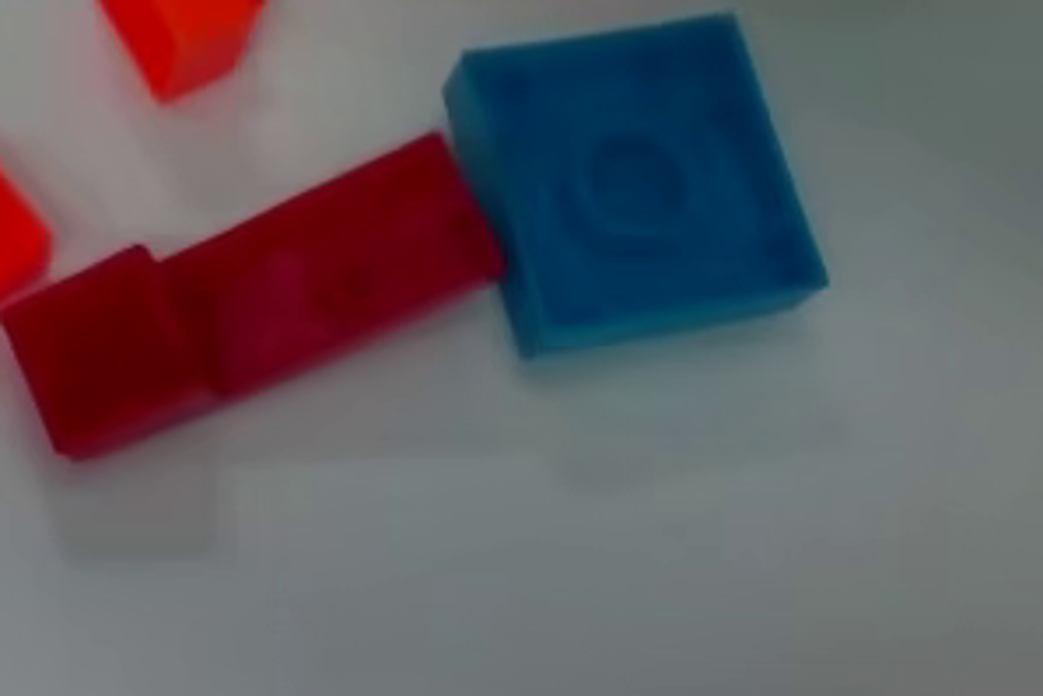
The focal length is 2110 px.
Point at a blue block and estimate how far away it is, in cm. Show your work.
Pixel: (621, 152)
Opposite edges: (600, 36), (668, 329)
Size in pixels = √((668 − 600)² + (329 − 36)²) = 301 px
True size ≈ 3.2 cm
Distance = focal length × true size / size in pixels = 2110 × 3.2 / 301 = 22.4 cm
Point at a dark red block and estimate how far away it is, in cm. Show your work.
Pixel: (288, 292)
Opposite edges: (193, 335), (474, 200)
Size in pixels = √((474 − 193)² + (335 − 200)²) = 312 px
True size ≈ 3.2 cm
Distance = focal length × true size / size in pixels = 2110 × 3.2 / 312 = 21.6 cm
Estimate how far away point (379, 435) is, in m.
0.21
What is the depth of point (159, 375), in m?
0.20
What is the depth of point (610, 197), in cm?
21.8
